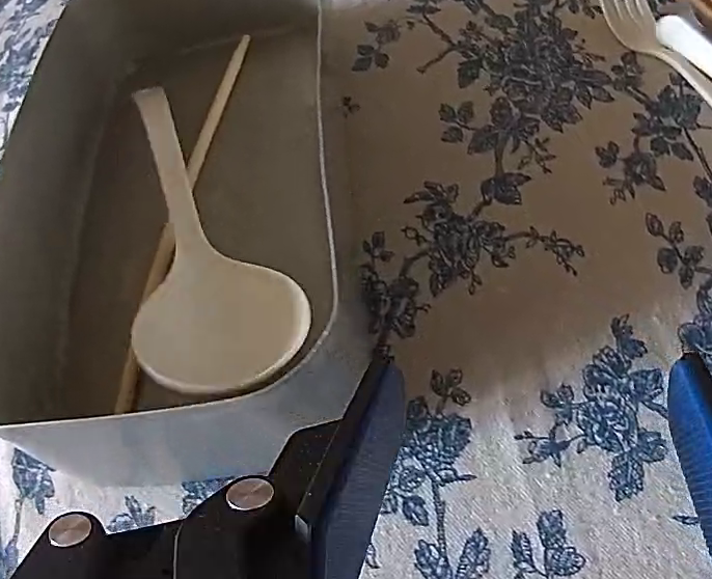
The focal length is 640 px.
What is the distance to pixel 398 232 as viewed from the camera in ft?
0.719

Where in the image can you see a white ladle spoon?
[207,270]

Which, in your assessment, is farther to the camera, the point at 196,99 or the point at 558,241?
the point at 196,99

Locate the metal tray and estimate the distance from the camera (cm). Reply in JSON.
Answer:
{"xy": [272, 153], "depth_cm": 24.9}

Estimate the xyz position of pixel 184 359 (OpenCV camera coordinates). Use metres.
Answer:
(-0.051, 0.021, 0.184)

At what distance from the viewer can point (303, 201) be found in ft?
0.768

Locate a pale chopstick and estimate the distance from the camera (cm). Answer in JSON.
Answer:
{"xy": [217, 105], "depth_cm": 26.1}

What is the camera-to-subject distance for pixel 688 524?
0.494 ft

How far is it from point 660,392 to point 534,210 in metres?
0.078

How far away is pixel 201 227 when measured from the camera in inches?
8.73

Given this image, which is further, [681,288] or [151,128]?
[151,128]

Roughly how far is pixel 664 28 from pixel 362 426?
23.5 centimetres

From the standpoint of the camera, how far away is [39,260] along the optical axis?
21.6 cm

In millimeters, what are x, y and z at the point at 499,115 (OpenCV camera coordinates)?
(55, -68, 239)

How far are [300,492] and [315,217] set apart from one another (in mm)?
151

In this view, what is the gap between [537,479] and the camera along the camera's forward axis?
16.8 centimetres

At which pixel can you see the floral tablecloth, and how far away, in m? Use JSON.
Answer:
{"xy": [542, 250], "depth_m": 0.205}

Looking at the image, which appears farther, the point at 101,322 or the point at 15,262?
the point at 101,322

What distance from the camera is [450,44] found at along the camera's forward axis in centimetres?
26.5

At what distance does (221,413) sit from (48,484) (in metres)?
0.103

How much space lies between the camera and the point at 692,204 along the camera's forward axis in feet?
0.660
